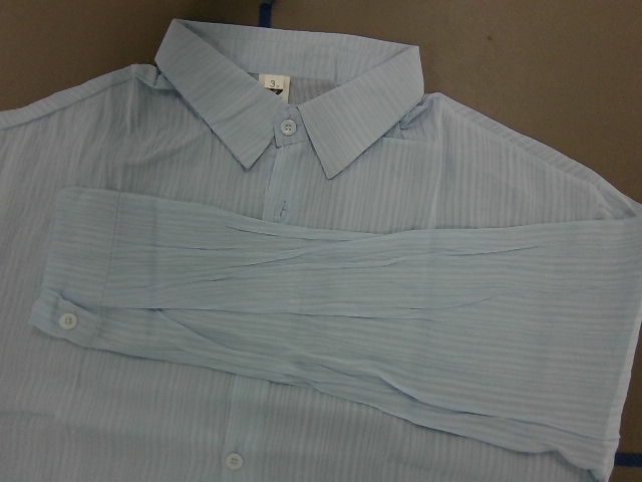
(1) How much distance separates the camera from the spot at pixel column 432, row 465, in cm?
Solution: 33.2 cm.
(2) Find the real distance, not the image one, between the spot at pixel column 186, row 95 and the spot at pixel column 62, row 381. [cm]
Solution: 23.8 cm.
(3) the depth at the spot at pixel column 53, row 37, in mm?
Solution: 386 mm.
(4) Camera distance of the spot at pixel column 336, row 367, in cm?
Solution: 34.2 cm.
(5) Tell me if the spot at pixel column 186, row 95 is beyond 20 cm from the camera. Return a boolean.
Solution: True
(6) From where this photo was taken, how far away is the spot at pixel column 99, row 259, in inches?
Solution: 14.1 in.
